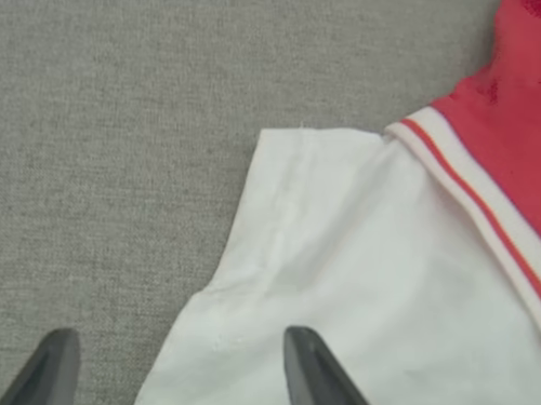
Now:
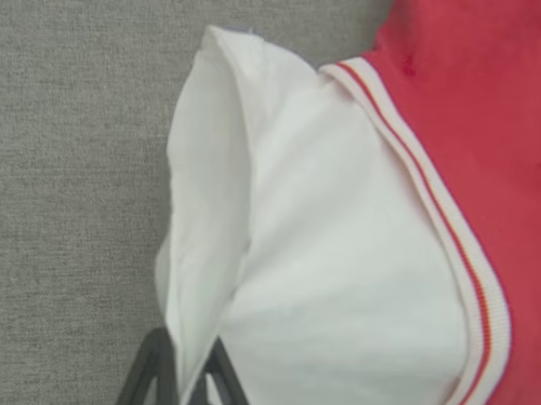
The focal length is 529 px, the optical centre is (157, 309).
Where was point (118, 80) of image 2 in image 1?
[225, 105]
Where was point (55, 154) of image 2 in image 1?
[149, 176]
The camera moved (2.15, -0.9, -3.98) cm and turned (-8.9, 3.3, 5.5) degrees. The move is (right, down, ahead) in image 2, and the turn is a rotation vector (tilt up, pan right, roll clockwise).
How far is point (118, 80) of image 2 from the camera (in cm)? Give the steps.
Same point in image 1: (225, 105)
Lens distortion: small
Without the rotation = (225, 105) rotated by (8.9, -3.3, -5.5) degrees = (173, 0)
Disparity in y = 0 - 80 = -80 px
Pixels from centre = 0 - 309 = -309 px
Depth = (focal length * move down - pixels from centre * move ahead) / disparity = (529 * (-0.9) - (-309) * (-3.98)) / (-80) = (-476.1 - 1229.82) / (-80) = -1705.92 / (-80) = 21.3 cm
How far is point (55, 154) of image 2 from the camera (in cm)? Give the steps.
Same point in image 1: (149, 176)
Lens distortion: small
Without the rotation = (149, 176) rotated by (8.9, -3.3, -5.5) degrees = (100, 87)
Disparity in y = 87 - 154 = -67 px
Pixels from centre = 87 - 309 = -222 px
Depth = (focal length * move down - pixels from centre * move ahead) / disparity = (529 * (-0.9) - (-222) * (-3.98)) / (-67) = (-476.1 - 883.56) / (-67) = -1359.66 / (-67) = 20.3 cm
